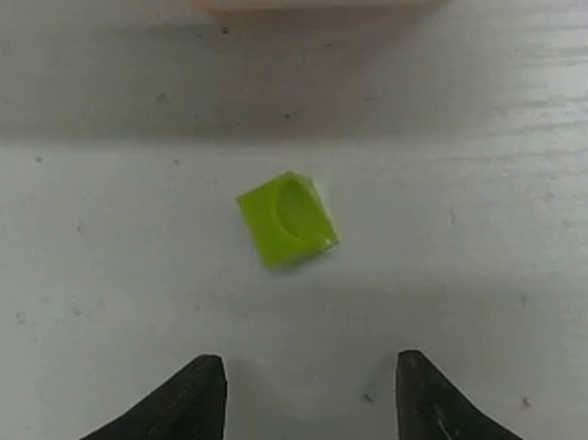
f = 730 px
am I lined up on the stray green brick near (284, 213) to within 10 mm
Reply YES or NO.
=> NO
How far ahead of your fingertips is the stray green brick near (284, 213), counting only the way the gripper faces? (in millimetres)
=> 24 mm in the pointing direction.
